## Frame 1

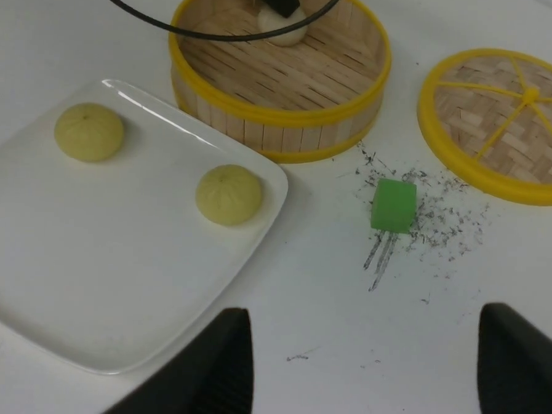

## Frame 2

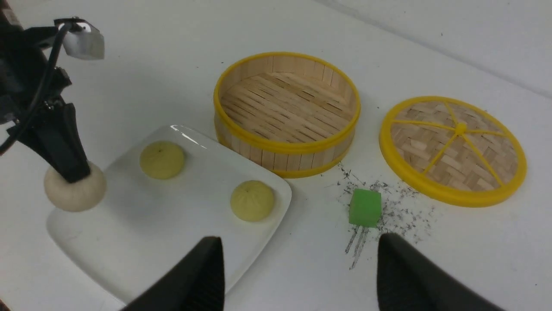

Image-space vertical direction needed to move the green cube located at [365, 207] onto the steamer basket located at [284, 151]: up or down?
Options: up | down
up
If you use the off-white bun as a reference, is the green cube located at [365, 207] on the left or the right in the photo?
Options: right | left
right
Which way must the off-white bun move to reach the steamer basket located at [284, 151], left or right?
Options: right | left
right
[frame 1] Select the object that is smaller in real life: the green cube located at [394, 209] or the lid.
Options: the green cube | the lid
the green cube
